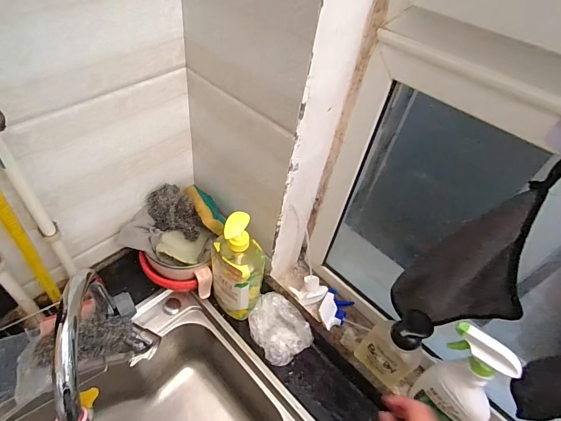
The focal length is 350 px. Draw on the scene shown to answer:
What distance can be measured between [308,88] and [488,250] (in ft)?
1.013

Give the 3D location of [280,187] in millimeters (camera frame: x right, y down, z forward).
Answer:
(-3, -37, 567)

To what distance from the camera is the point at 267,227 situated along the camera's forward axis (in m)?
0.656

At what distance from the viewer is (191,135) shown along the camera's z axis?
69.2 cm

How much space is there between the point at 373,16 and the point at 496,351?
0.461 meters

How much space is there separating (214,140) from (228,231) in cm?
20.3

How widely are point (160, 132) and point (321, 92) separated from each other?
315 mm

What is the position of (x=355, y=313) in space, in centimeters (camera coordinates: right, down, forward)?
(15.7, 22.1, 77.3)

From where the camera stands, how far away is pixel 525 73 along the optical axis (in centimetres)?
37.9

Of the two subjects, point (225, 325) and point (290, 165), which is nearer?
point (290, 165)

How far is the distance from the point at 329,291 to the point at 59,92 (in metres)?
0.632

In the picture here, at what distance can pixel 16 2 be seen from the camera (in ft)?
1.194

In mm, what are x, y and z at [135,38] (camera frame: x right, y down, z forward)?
(-211, -250, 491)

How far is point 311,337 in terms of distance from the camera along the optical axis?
0.671 meters

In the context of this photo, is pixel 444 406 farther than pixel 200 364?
No

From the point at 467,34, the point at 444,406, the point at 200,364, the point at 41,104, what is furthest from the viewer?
the point at 200,364

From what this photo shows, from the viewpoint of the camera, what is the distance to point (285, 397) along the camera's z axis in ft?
2.090

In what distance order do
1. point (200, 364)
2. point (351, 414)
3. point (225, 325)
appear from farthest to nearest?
point (351, 414)
point (200, 364)
point (225, 325)

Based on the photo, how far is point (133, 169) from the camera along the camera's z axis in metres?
0.626

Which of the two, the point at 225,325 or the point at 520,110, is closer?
the point at 520,110

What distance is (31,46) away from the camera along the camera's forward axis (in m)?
0.396

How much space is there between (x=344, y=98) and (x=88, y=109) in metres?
0.380

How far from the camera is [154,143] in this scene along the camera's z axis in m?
0.627
